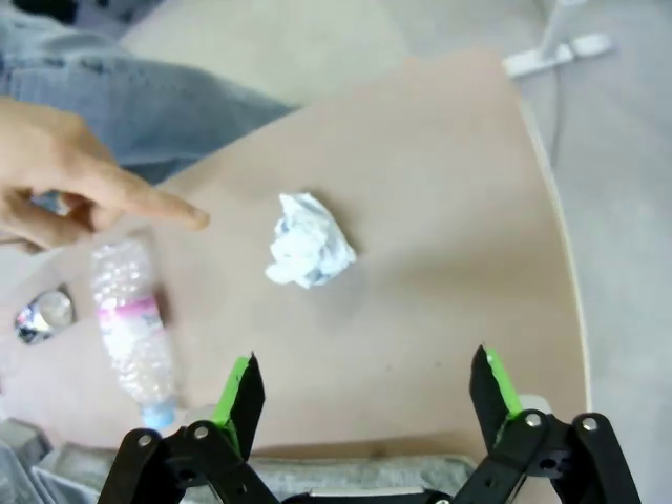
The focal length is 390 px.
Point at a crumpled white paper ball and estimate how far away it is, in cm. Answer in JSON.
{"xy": [308, 240], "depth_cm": 20.8}
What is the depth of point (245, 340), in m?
0.29
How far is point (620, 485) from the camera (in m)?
0.06
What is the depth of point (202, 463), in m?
0.09
